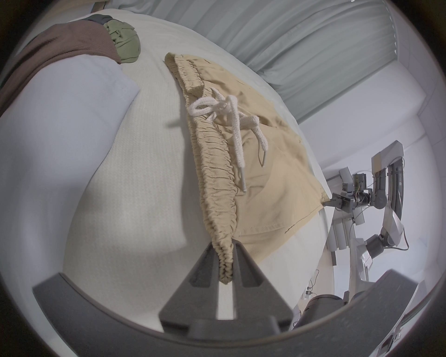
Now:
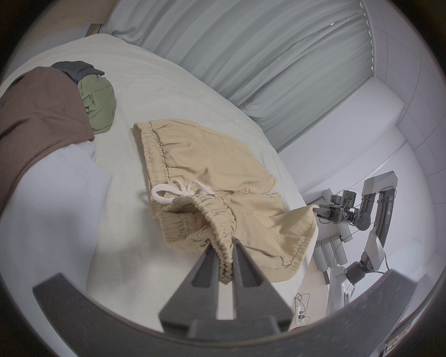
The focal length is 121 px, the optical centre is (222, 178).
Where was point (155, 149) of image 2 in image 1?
[189, 72]
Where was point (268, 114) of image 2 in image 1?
[288, 82]
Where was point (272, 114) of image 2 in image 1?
[292, 82]
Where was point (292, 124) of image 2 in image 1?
[313, 95]
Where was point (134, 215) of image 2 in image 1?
[165, 125]
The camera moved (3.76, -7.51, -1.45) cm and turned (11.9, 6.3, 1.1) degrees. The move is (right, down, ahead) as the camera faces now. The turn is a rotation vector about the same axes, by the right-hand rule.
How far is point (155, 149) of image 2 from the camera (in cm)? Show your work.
In image 1: (189, 72)
Lens distortion: too large to triangulate
Depth by eye ≈ 17.3 cm
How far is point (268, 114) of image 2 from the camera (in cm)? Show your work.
In image 1: (288, 82)
Lens distortion: too large to triangulate
Depth by eye ≈ 138.9 cm
